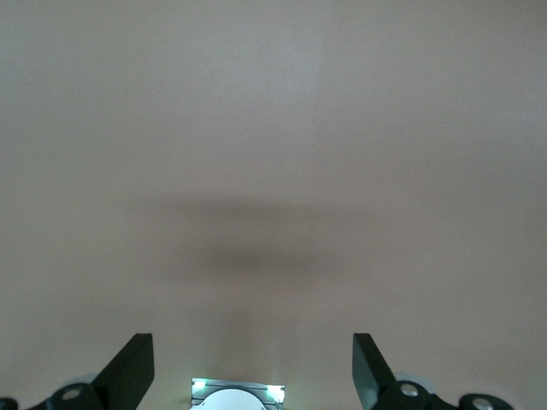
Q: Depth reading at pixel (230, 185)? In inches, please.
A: 23.7 inches
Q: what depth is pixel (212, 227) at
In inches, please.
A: 24.4 inches
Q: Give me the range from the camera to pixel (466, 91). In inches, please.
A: 22.3 inches
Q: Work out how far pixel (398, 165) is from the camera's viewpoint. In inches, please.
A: 23.4 inches
